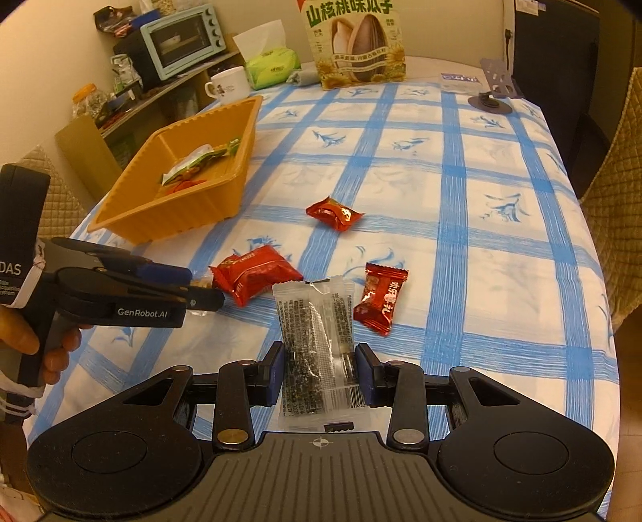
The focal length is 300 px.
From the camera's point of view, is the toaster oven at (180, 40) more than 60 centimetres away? yes
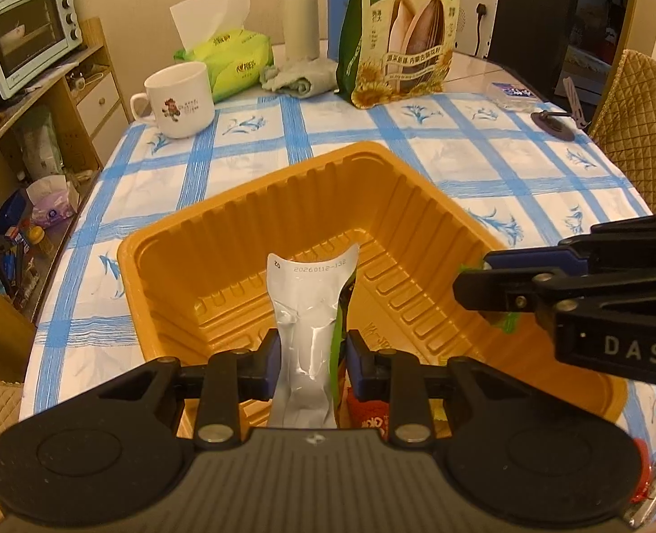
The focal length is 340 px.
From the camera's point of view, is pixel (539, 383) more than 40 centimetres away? no
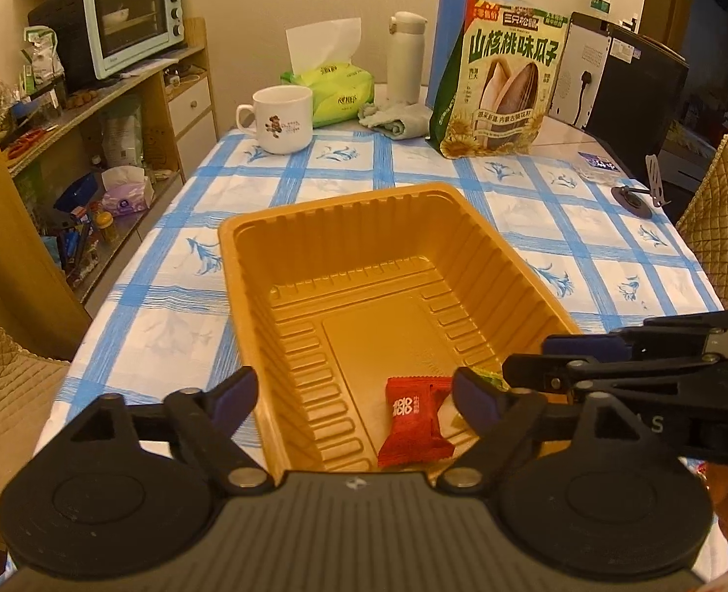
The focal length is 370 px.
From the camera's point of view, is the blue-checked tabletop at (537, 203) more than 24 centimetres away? yes
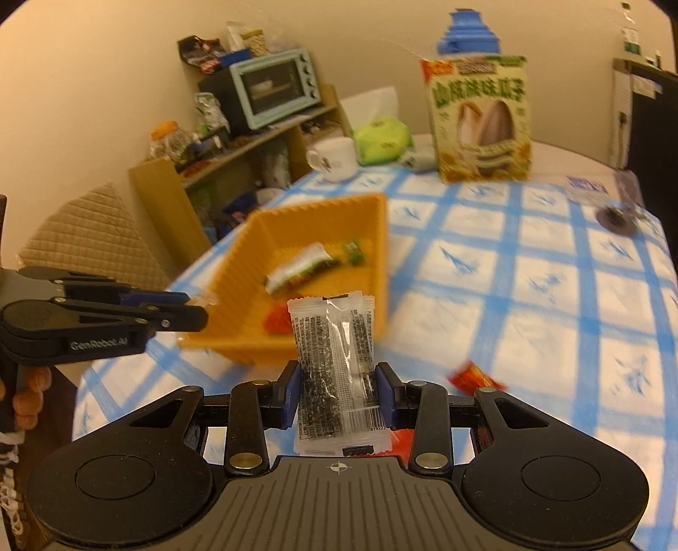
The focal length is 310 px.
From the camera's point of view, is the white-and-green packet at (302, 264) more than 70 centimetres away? no
